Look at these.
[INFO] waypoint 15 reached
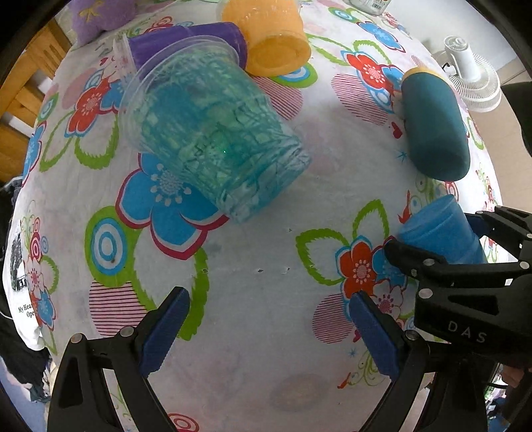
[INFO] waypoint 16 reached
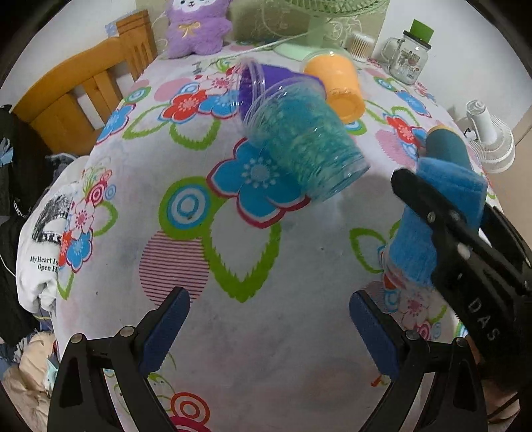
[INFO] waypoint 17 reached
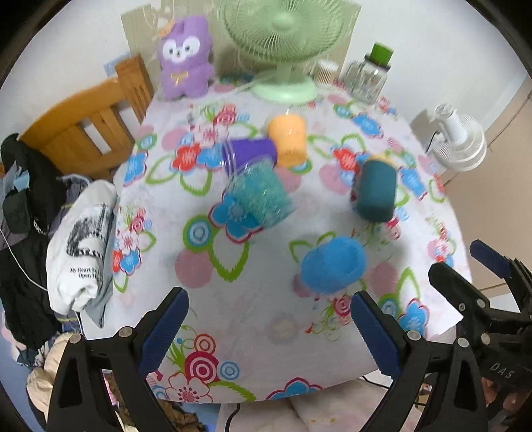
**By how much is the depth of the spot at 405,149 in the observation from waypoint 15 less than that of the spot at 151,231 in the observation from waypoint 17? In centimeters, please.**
14 cm.

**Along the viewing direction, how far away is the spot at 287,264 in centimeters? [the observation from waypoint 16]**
Around 14 cm.

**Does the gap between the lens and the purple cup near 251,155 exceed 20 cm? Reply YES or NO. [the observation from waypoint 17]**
YES.

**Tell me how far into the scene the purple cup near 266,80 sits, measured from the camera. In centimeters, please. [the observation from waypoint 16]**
Around 13 cm.

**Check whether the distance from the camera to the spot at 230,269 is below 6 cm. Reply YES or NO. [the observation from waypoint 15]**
NO.

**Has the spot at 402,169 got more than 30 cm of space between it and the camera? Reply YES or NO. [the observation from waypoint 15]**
NO.

